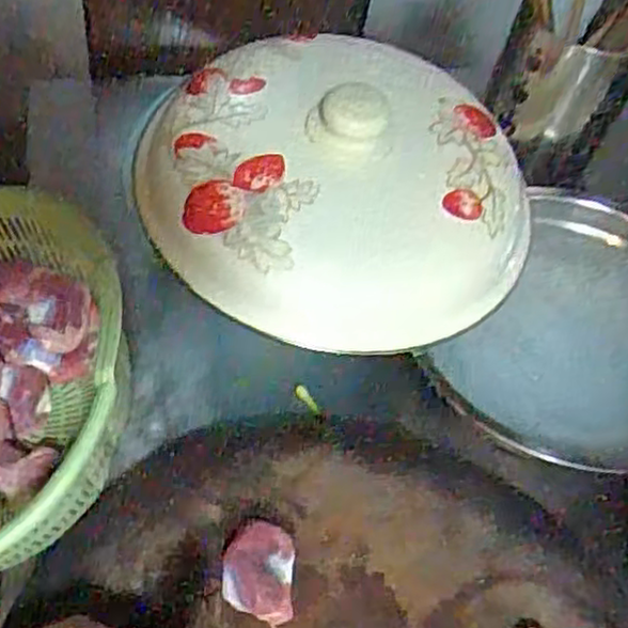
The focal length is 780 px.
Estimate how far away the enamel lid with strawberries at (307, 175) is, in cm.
52.2
